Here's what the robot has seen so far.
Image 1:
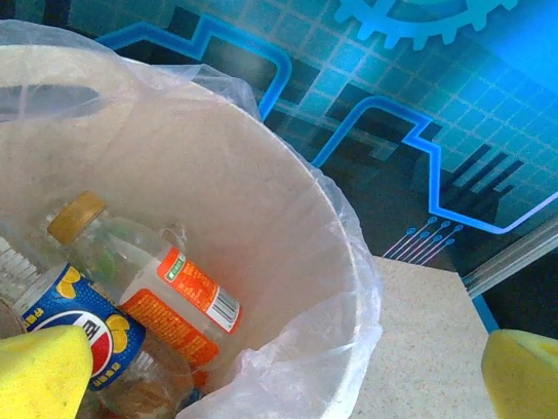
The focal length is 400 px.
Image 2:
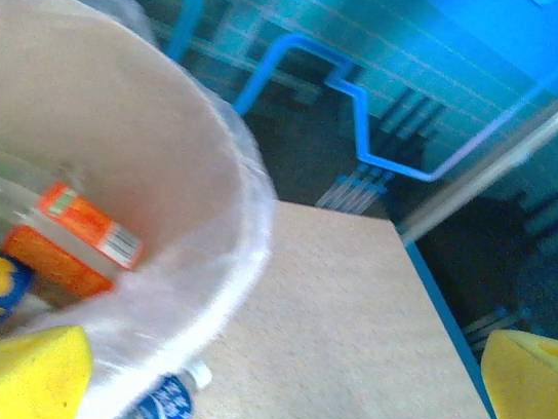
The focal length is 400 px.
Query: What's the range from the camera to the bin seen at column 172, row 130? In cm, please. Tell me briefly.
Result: I'd estimate 29.7 centimetres.
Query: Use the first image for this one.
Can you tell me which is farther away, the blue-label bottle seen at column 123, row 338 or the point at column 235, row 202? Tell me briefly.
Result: I'd go with the point at column 235, row 202.
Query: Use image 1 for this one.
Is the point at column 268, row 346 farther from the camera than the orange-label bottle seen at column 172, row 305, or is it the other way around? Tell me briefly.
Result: The orange-label bottle seen at column 172, row 305, it's more distant.
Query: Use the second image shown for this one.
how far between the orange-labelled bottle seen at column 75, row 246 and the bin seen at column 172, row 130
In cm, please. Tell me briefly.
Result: It's about 10.6 centimetres.
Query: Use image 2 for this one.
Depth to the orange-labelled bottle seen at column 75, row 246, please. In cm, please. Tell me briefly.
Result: It's roughly 26.4 centimetres from the lens.
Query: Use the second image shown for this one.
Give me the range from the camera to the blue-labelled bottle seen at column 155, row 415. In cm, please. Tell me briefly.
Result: The blue-labelled bottle seen at column 155, row 415 sits about 35.7 centimetres away.
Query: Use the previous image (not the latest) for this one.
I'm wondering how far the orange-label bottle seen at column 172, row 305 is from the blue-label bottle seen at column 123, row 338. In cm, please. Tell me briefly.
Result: Looks like 4.2 centimetres.
